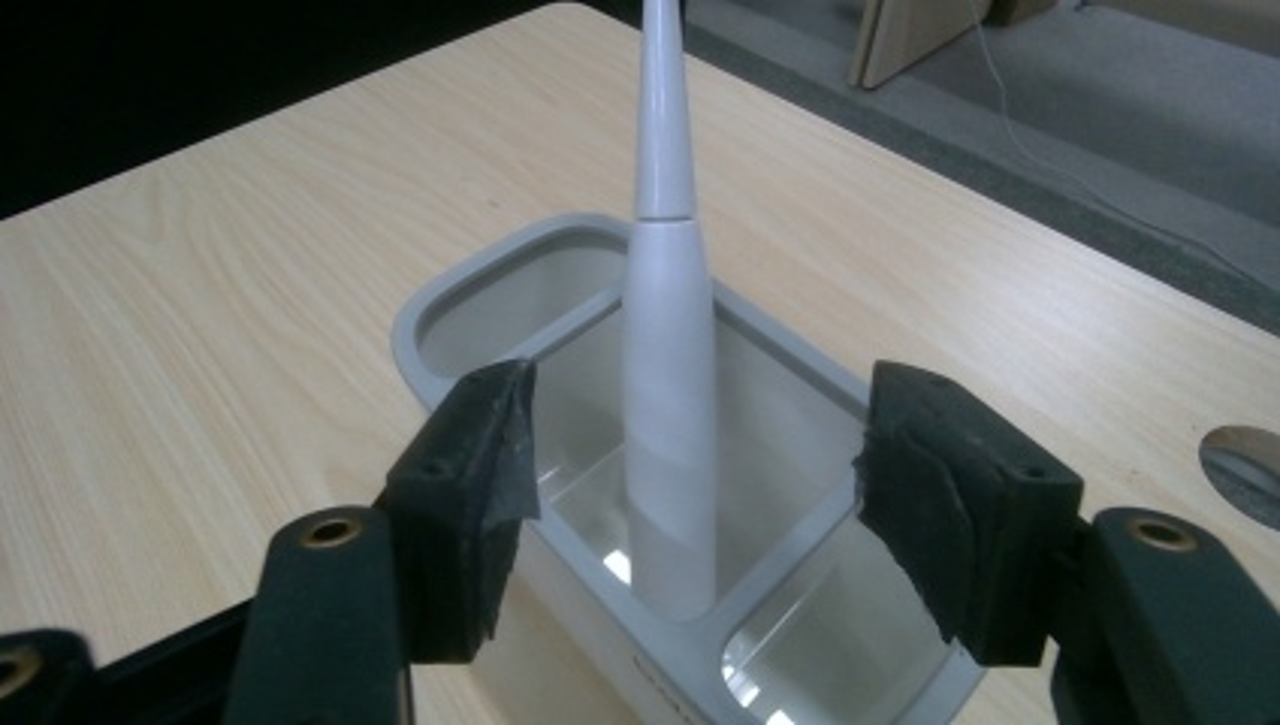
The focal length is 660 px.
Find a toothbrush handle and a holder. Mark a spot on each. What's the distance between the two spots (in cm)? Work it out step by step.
Toothbrush handle: at (671, 376), depth ~ 15.9 cm
Holder: at (454, 324), depth ~ 17.8 cm
Gap in the image plane ~ 6.0 cm
Depth gap = 17.8 - 15.9 = 1.9 cm
Distance = sqrt(gap in the image plane**2 + depth gap**2) = sqrt(6.0**2 + 1.9**2) = 6.3 cm
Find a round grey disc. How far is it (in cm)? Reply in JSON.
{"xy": [1245, 454], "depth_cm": 27.9}
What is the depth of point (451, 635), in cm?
7.0
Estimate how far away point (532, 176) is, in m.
0.38
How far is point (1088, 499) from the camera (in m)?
0.25
